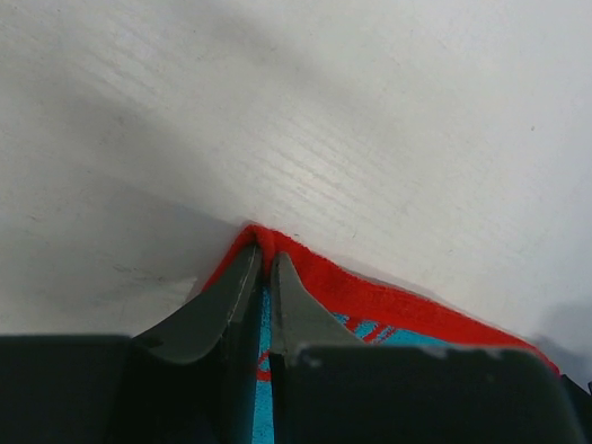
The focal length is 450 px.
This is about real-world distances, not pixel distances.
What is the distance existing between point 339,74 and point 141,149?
6.9 cm

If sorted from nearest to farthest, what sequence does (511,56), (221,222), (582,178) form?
(221,222)
(511,56)
(582,178)

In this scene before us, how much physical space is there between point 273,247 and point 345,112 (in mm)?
53

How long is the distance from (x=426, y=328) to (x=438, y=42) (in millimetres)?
131

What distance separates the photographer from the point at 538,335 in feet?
0.943

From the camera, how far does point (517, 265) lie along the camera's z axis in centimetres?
24.6

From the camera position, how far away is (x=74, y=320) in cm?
13.0

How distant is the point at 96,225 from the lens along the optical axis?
0.124 meters

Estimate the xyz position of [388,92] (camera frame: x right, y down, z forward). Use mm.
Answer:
(33, -47, 160)

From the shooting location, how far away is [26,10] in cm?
9.8

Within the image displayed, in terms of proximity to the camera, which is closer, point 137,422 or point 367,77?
point 137,422

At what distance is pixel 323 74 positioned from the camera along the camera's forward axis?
5.68 inches

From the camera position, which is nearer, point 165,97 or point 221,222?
point 165,97

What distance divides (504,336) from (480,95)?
0.489 feet

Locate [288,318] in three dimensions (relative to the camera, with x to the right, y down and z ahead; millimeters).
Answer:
(-2, 19, 87)

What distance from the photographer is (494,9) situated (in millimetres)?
173

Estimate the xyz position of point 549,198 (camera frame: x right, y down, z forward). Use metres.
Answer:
(0.136, -0.012, 0.240)

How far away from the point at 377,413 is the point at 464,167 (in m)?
0.182

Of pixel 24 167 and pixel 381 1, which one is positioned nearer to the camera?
pixel 24 167

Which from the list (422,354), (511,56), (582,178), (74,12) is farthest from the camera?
(582,178)

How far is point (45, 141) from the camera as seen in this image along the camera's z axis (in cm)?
11.0

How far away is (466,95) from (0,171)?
0.544 feet

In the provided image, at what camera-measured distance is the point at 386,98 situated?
161 millimetres
